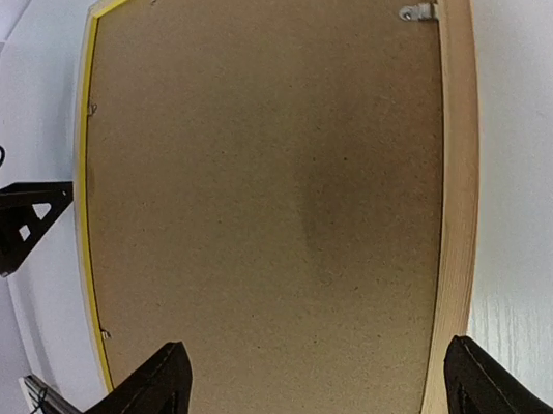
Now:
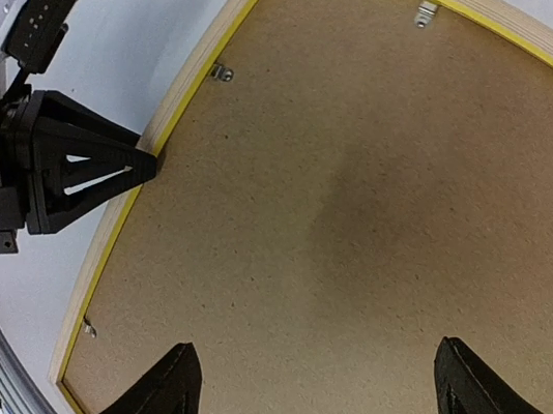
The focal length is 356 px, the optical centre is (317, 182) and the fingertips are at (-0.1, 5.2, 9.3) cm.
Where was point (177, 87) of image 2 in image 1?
[76, 133]
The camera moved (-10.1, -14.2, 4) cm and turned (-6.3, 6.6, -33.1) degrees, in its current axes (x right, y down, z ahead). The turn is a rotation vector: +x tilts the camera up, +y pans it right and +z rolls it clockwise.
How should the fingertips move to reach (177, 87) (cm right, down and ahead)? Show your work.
Match in image 1: (76, 133)
Lens distortion: too large to triangulate
Depth ≈ 21.5 cm
Right of the camera ≈ -9.2 cm
Down from the camera ≈ -6.2 cm
From the fingertips = (right, down, depth) − fingertips = (-9.2, -6.2, 21.5) − (-0.1, 5.2, 9.3) = (-9.1, -11.4, 12.2) cm
Between the fingers? no
